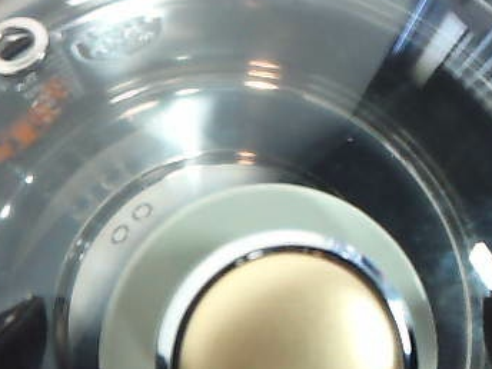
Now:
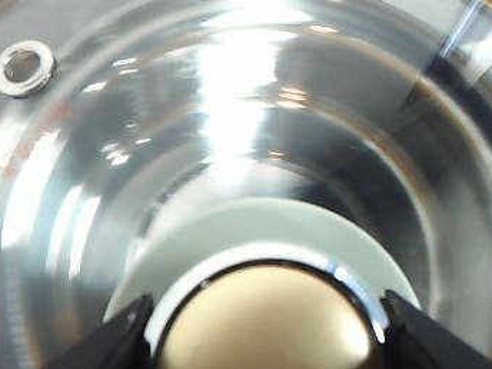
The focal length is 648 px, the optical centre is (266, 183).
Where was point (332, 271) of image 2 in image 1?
moved
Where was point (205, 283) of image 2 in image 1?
moved
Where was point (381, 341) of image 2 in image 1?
moved
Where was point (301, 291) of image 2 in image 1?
moved
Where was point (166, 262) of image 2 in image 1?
moved
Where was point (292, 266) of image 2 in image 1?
moved
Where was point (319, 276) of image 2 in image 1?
moved
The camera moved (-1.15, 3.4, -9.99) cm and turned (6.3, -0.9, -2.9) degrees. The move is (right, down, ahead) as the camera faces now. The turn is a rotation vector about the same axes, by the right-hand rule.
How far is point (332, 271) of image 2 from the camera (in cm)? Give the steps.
In image 1: it moved, so can't triangulate
Depth ~ 11.0 cm
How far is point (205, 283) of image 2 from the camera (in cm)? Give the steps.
In image 1: it moved, so can't triangulate
Depth ~ 10.9 cm
